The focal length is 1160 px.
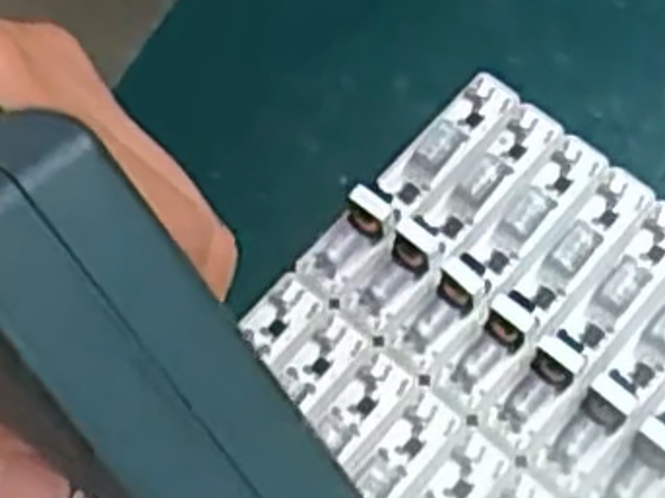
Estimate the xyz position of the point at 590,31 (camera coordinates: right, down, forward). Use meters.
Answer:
(0.072, -0.060, 0.314)

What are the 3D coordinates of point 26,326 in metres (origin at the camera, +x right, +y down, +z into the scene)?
(-0.039, 0.010, 0.157)

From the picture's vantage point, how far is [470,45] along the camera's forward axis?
1.043ft

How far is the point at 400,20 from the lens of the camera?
32.8 cm

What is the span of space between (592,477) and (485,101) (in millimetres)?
102

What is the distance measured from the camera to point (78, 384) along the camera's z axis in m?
0.160

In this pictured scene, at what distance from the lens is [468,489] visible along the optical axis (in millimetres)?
274

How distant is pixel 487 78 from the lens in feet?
1.020

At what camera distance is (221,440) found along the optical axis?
0.170 meters

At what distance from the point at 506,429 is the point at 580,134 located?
80mm

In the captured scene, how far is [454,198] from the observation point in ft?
0.986

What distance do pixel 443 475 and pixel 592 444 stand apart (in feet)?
0.116

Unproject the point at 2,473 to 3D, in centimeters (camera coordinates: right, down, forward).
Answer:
(-5.7, 3.8, 21.5)

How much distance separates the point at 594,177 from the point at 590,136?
1.2cm

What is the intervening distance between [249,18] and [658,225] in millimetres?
129

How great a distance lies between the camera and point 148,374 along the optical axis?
0.165 metres

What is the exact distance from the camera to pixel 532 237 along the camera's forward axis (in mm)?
292
